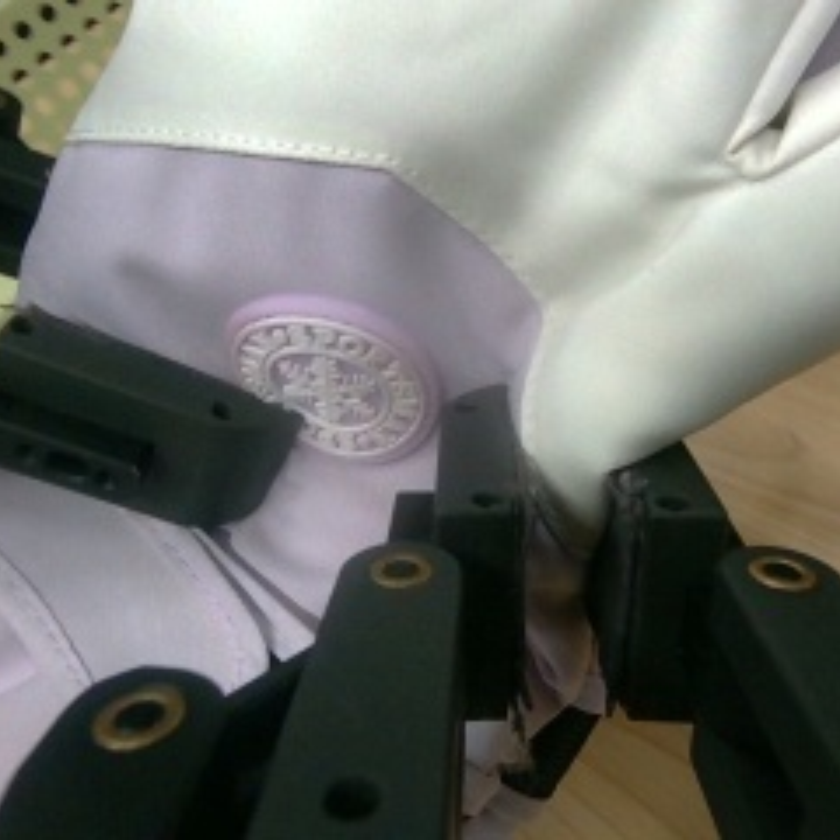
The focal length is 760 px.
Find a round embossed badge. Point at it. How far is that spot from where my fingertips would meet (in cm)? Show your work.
Where the fingertips would meet: at (531, 463), depth ~ 11.2 cm
Round embossed badge: at (334, 383), depth ~ 9.5 cm
Forward = object depth - fingertip depth = 9.5 - 11.2 = -1.7 cm
Right of the fingertips ~ -2.6 cm
Down from the fingertips ~ -1.1 cm
Straight-line distance = sqrt(forward**2 + right**2 + down**2) = sqrt((-1.7)**2 + (-2.6)**2 + (-1.1)**2) = 3.3 cm
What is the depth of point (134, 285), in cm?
9.3
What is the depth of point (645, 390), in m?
0.085
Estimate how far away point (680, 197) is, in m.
0.077
